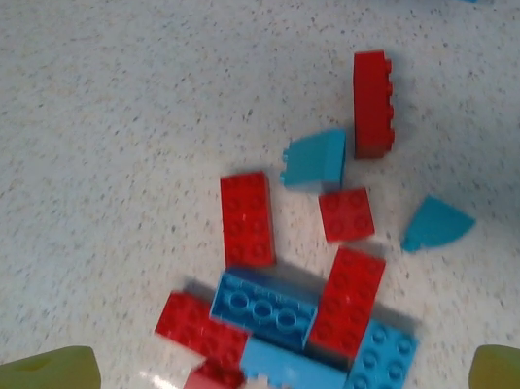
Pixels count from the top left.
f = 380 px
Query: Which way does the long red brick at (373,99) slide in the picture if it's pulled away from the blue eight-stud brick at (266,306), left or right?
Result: right
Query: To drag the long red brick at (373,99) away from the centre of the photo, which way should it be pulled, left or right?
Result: right
